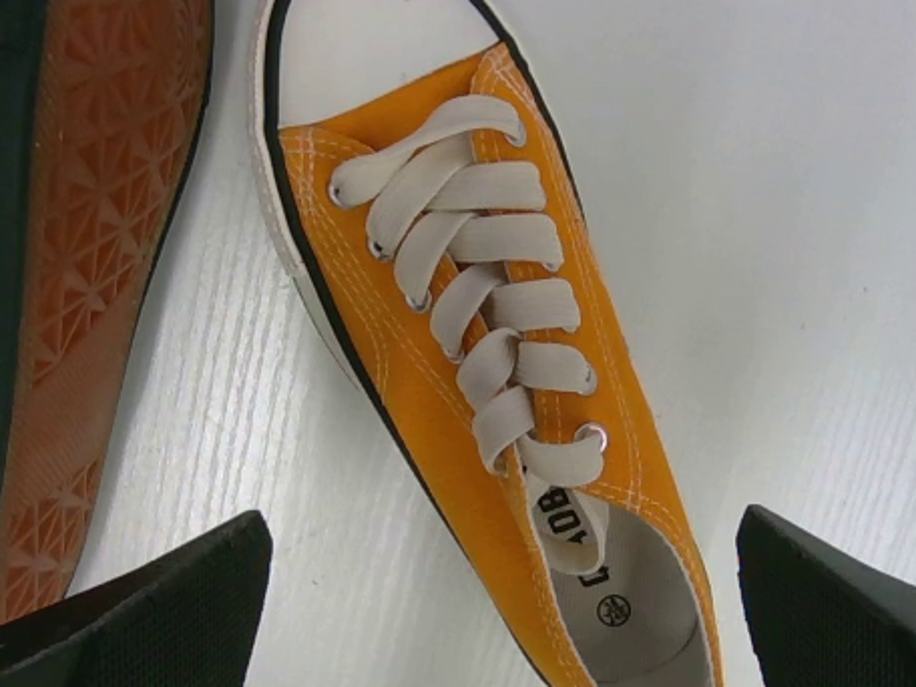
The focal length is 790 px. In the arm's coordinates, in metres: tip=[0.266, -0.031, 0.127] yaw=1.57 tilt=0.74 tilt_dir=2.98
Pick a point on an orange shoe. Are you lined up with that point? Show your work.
Orange shoe: at (420, 201)
Going straight down, the gripper lands at: (462, 456)
Gap right in the image ≈ -0.011 m
Gap up in the image ≈ 0.068 m
Image right, in the arm's axes = (cos(yaw), sin(yaw)) = (cos(1.57), sin(1.57)) = (0.001, 1.000)
Image up, in the arm's axes = (-sin(yaw), cos(yaw)) = (-1.000, 0.001)
Move = gap right × image right + gap up × image up = -0.011 × (0.001, 1.000) + 0.068 × (-1.000, 0.001) = (-0.068, -0.011) m
Goal = tip + move = (0.266, -0.031) + (-0.068, -0.011) = (0.198, -0.042) m
Distance to move = √((-0.068)² + (-0.011)²) = 0.069 m
Lined up (within 0.02 m)? 0.069 ≥ 0.02, so no
